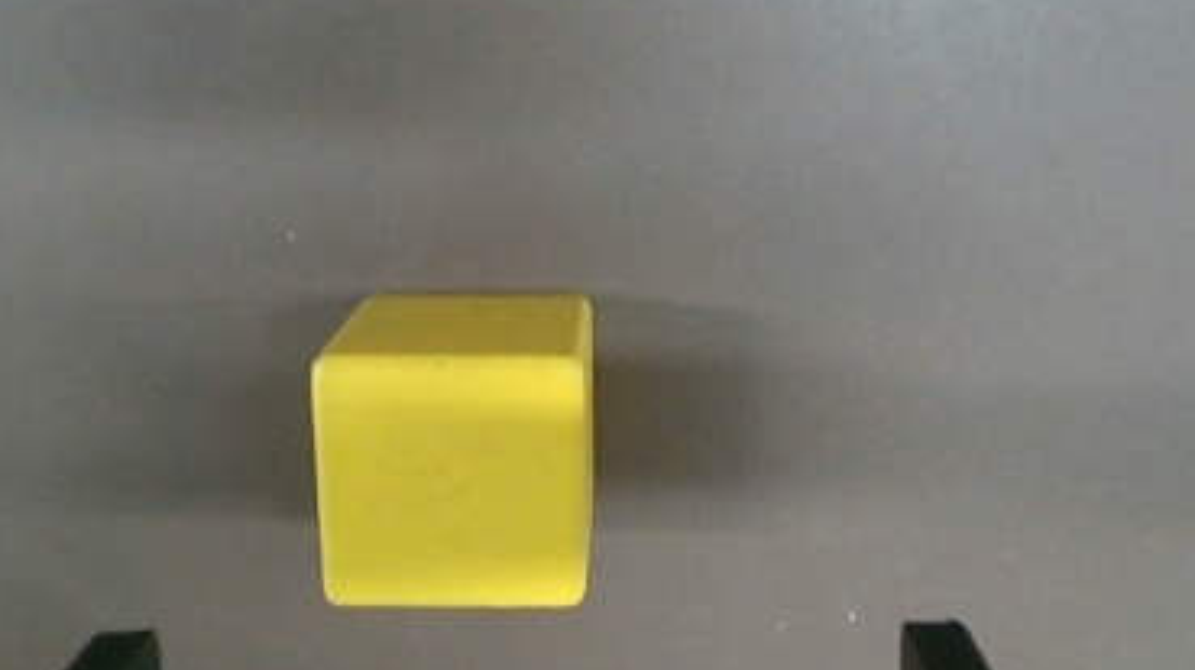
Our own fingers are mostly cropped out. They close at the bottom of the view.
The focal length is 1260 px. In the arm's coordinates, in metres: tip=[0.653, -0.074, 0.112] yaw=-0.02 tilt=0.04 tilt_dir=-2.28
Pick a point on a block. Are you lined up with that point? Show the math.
Block: at (455, 451)
Going straight down, the gripper lands at: (565, 454)
Error right in the image ≈ -0.022 m
Error up in the image ≈ 0.001 m
Image right, in the arm's axes = (cos(yaw), sin(yaw)) = (cos(-0.02), sin(-0.02)) = (1.000, -0.020)
Image up, in the arm's axes = (-sin(yaw), cos(yaw)) = (0.020, 1.000)
Move = error right × image right + error up × image up = -0.022 × (1.000, -0.020) + 0.001 × (0.020, 1.000) = (-0.022, 0.001) m
Goal = tip + move = (0.653, -0.074) + (-0.022, 0.001) = (0.631, -0.073) m
Distance to move = √((-0.022)² + 0.001²) = 0.022 m
Lined up (within 0.02 m)? 0.022 ≥ 0.02, so no
